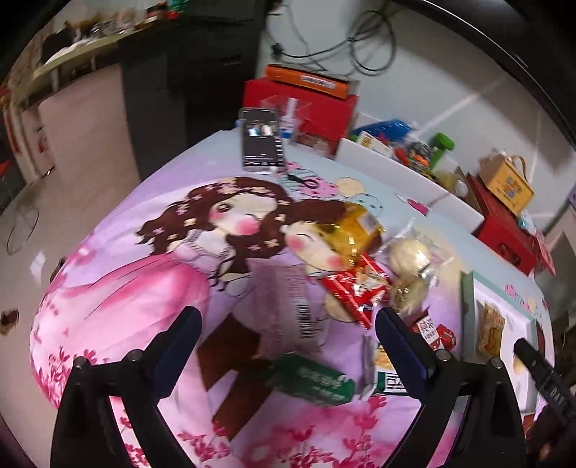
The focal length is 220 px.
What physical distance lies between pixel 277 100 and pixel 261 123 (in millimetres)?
168

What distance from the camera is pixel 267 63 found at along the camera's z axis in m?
0.585

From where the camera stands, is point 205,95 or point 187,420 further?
point 205,95

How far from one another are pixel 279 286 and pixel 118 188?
788mm

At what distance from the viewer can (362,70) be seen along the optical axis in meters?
0.504

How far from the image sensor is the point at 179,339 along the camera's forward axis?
0.080 metres

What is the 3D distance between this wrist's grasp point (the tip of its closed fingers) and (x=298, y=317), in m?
0.065

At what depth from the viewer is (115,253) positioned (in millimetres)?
215

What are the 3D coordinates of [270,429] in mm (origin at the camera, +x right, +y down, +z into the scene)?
(-14, 163, 148)

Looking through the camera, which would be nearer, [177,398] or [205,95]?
[177,398]

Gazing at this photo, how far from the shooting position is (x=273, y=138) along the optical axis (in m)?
0.372

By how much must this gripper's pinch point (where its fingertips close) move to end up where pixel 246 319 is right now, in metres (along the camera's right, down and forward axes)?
(-0.040, 0.037, 0.079)

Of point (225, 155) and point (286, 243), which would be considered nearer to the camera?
point (286, 243)

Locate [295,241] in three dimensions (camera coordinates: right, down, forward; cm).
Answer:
(1.1, -0.8, 27.3)

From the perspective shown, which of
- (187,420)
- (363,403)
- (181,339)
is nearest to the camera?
(181,339)

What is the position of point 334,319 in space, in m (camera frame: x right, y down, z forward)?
(0.051, 0.076, 0.224)

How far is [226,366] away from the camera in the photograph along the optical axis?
178 millimetres

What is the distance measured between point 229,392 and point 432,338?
225 millimetres

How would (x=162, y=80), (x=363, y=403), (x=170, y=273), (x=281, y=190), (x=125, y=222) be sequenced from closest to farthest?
(x=363, y=403)
(x=170, y=273)
(x=125, y=222)
(x=281, y=190)
(x=162, y=80)

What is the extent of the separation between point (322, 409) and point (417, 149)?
702mm

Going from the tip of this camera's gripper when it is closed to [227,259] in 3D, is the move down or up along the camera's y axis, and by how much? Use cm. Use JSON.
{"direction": "up", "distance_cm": 2.2}

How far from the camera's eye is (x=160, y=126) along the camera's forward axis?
466 millimetres

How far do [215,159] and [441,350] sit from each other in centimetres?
39.5

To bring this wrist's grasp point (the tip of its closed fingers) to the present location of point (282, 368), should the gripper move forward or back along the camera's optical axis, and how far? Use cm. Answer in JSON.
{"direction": "forward", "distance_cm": 2.2}

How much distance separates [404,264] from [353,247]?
7.9cm

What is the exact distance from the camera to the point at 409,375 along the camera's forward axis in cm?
7.0

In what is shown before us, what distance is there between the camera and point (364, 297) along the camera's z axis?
21.3cm
